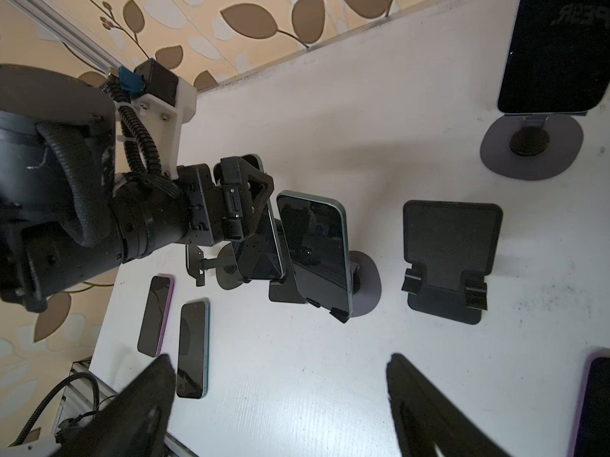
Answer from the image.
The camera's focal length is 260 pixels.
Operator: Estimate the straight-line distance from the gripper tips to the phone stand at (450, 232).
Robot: 194 mm
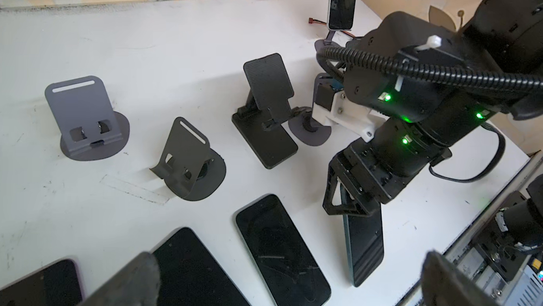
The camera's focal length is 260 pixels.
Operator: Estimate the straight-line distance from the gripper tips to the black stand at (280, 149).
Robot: 355 mm
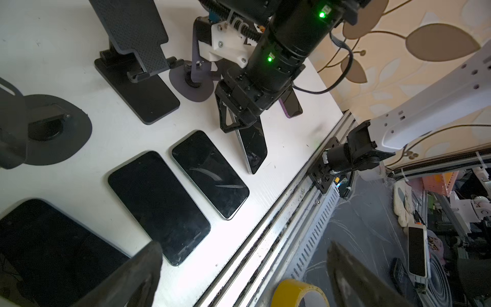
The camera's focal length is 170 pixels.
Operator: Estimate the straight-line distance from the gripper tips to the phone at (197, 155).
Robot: 217 mm
